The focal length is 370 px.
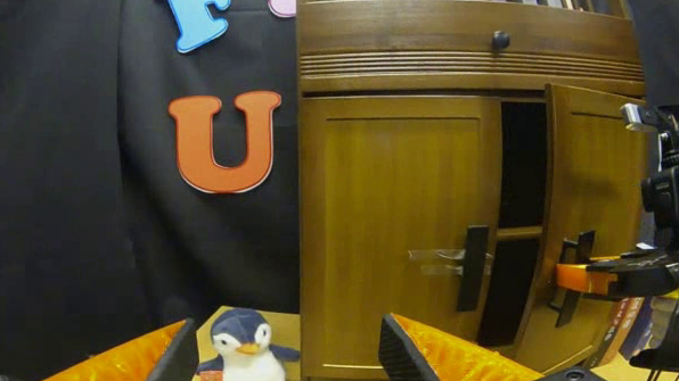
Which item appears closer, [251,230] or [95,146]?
[95,146]

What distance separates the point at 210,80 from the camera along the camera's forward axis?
0.883 m

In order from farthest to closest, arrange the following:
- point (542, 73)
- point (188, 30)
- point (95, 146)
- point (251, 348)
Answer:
point (188, 30), point (95, 146), point (251, 348), point (542, 73)

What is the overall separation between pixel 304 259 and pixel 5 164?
624 mm

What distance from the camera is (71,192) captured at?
0.659 metres

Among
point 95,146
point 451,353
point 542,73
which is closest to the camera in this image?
point 451,353

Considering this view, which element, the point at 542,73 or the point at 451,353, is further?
the point at 542,73

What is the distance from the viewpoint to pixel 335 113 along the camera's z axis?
450mm

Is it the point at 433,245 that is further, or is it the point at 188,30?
the point at 188,30

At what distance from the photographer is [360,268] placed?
49.4 centimetres

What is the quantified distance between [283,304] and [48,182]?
27.88 inches

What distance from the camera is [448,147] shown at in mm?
454

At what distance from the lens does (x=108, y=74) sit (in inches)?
29.03

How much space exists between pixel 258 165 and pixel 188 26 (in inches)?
19.25

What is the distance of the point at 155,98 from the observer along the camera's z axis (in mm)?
855

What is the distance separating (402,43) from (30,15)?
2.533 ft

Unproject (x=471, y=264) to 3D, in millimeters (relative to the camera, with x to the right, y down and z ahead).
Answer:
(174, 112, 450)

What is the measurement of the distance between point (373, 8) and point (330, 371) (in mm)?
633

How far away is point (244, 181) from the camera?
922 millimetres

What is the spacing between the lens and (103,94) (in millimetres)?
730

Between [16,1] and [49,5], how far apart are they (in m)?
0.095

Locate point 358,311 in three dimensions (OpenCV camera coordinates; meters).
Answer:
(0.031, 0.201, 0.510)

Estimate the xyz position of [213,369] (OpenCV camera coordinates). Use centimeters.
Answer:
(-19.4, 34.0, 50.8)
